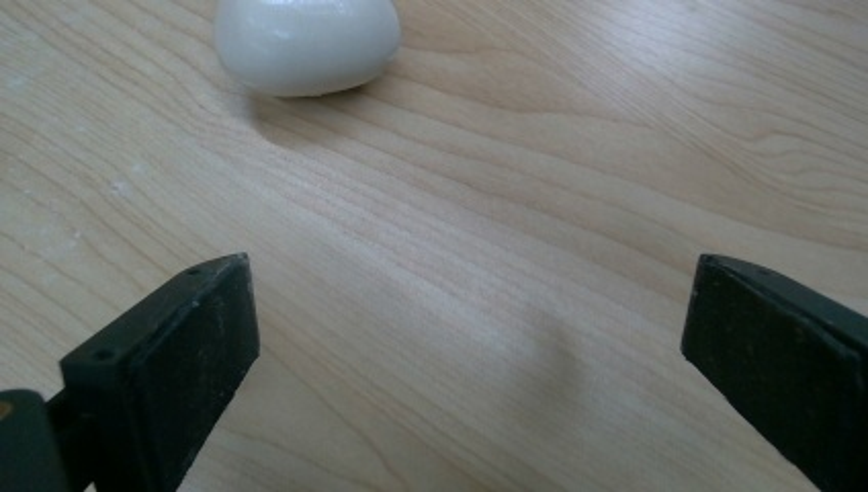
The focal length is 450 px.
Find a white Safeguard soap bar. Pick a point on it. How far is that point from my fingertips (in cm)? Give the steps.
Where the fingertips would meet: pixel (468, 271), depth ≈ 11.2 cm
White Safeguard soap bar: pixel (299, 46), depth ≈ 11.5 cm
Forward = object depth − fingertip depth = 11.5 − 11.2 = 0.3 cm
Right of the fingertips ≈ -4.4 cm
Down from the fingertips ≈ -5.8 cm
Total distance = √(forward² + right² + down²) = √(0.3² + (-4.4)² + (-5.8)²) = 7.3 cm
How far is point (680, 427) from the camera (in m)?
0.119
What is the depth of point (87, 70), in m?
0.136
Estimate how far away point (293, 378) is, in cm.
11.4
